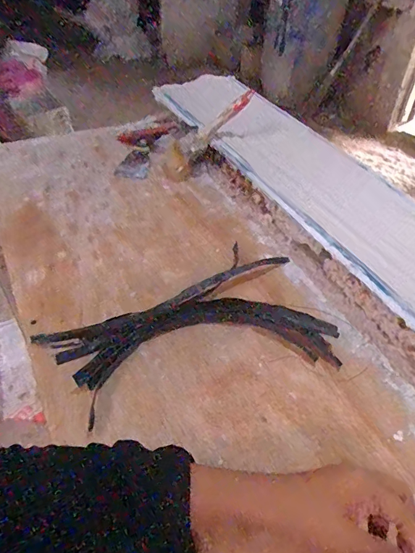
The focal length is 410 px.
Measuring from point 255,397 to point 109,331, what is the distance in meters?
0.18

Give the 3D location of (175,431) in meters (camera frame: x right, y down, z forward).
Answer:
(-0.032, 0.158, 0.418)

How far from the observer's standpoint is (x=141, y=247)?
2.037 feet

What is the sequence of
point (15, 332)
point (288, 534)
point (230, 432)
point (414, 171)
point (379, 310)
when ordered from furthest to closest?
point (414, 171), point (15, 332), point (379, 310), point (230, 432), point (288, 534)

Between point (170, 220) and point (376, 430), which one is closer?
point (376, 430)

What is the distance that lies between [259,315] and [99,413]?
0.22m

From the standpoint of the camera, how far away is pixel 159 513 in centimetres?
35.2

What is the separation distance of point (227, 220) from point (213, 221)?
0.078 feet

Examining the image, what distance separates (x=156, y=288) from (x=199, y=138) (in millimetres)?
325

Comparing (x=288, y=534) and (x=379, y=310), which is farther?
(x=379, y=310)

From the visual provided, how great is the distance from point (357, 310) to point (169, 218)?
0.34 meters

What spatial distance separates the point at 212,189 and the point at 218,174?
0.04m

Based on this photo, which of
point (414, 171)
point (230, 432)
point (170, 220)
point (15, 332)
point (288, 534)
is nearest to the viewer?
point (288, 534)

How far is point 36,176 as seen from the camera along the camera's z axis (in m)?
0.80

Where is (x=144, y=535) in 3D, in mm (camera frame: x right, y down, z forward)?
(-53, 218, 345)

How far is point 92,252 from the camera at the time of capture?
0.60 m

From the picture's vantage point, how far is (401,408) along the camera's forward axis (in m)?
0.44

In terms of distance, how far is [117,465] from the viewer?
359 millimetres

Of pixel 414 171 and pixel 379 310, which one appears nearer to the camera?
pixel 379 310

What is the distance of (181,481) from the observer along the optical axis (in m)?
0.36

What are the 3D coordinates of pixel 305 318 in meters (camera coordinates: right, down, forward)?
(0.122, 0.052, 0.512)

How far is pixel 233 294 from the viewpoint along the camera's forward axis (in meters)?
0.55

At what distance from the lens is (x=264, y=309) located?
0.52 metres
